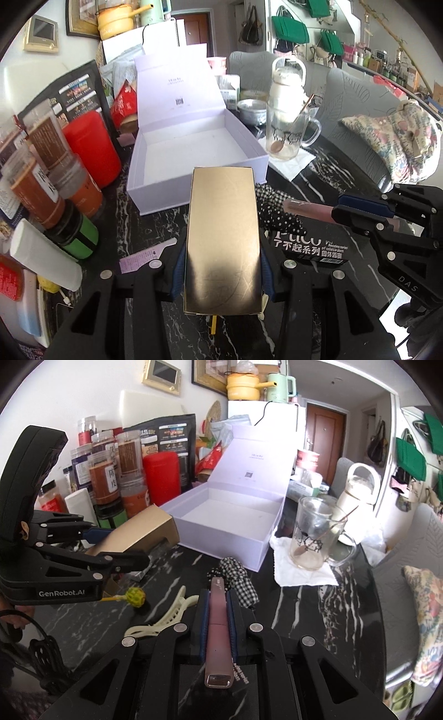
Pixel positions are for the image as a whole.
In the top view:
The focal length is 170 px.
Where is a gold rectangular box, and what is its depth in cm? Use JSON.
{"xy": [223, 238], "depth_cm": 9.9}
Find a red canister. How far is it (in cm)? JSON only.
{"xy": [91, 150], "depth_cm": 24.5}
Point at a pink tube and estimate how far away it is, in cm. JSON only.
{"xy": [310, 208], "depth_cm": 14.6}
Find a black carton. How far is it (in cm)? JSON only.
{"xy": [307, 244], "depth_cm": 18.7}
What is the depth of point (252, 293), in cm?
8.3
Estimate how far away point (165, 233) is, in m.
0.233
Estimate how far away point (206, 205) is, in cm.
11.0
